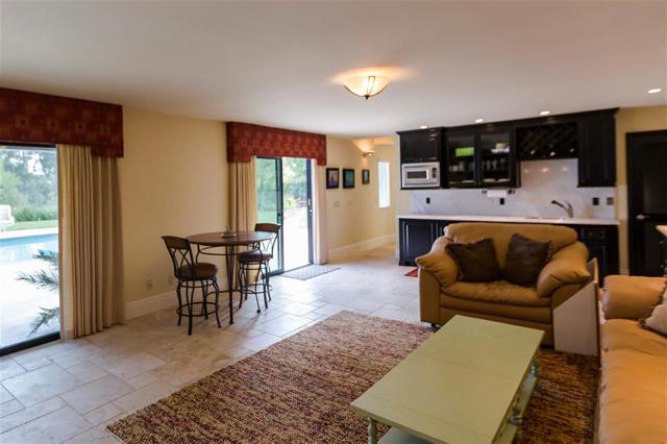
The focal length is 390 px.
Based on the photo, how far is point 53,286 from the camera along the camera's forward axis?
13.0 feet

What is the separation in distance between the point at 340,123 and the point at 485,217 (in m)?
2.74

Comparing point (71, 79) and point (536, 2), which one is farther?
point (71, 79)

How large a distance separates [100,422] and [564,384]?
304 cm

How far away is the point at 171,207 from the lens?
15.7 feet

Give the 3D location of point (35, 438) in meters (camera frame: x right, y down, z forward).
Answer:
(-1.74, 1.27, 2.26)

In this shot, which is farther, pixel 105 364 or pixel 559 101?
pixel 559 101

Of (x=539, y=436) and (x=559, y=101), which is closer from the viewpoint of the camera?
(x=539, y=436)

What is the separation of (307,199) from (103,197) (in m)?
3.53

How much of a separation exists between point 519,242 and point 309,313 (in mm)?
2311

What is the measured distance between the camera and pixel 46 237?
387cm

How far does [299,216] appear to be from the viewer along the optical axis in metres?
6.88

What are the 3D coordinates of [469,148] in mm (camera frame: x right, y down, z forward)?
(2185, -1181, 6211)

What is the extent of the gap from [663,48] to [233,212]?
4779 millimetres

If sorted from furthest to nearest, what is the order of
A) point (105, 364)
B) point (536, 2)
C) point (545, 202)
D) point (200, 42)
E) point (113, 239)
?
point (545, 202) > point (113, 239) > point (105, 364) > point (200, 42) > point (536, 2)

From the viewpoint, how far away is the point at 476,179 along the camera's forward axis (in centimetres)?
613

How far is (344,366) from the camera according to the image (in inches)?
119

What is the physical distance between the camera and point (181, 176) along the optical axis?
490 centimetres

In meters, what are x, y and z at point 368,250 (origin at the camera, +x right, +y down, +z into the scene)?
(0.76, 0.62, 8.42)

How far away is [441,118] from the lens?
557 centimetres

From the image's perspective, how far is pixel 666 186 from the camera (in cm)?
510

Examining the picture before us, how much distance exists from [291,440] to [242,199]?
385 centimetres

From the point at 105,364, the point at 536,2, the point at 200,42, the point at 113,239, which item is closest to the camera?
the point at 536,2
